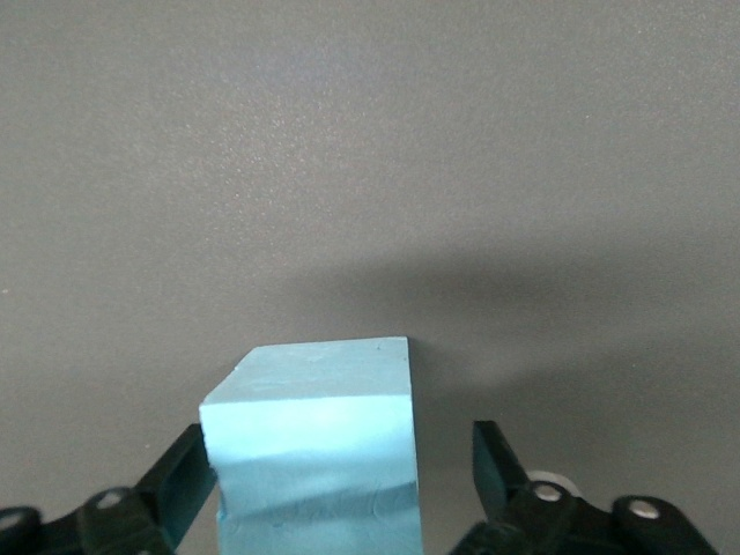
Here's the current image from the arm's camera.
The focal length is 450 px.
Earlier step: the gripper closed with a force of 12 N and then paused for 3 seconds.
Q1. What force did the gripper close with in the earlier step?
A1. It closed with a force of 12 N.

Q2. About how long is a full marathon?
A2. A full marathon is about 42.2 kilometres long.

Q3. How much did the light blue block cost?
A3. I can't tell what the block cost from a photo.

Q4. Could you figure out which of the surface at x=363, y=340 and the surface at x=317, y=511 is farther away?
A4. The surface at x=363, y=340.

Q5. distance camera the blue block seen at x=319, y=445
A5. 5 inches.

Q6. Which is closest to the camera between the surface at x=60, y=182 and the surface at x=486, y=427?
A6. The surface at x=486, y=427.

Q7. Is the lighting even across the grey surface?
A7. No, there are soft dark shadows to the right of the block, while other areas are brighter.

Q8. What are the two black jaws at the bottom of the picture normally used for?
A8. They're normally used for gripping and holding objects.

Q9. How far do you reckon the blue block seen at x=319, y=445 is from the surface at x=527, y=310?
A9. 4 inches.

